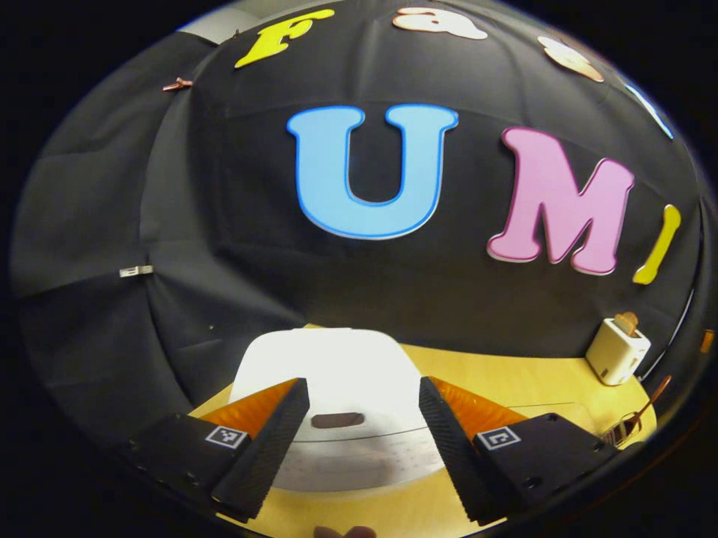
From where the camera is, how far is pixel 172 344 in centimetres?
53.6

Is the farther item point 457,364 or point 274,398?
point 457,364

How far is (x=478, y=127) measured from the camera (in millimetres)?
332

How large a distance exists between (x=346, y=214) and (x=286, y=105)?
0.330 m

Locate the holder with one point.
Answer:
(623,430)

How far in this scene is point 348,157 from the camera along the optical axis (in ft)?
1.389

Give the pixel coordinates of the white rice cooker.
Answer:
[328, 366]

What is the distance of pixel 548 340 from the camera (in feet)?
1.554

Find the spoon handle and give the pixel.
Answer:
(654, 396)

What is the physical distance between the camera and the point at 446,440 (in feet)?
0.253

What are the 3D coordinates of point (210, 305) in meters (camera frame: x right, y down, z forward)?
(-0.458, 0.126, 0.626)

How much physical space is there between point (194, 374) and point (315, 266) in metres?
0.607

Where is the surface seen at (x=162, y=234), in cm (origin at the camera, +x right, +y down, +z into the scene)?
(-55.0, -11.4, 49.5)

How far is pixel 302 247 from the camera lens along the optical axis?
533 millimetres

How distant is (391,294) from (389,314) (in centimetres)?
6.6

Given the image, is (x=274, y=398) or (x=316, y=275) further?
(x=316, y=275)

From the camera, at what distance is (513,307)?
1.510 ft

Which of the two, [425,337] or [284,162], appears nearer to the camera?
[284,162]

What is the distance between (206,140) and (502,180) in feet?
2.378

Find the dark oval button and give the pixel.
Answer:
(337,421)

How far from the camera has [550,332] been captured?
0.461 meters
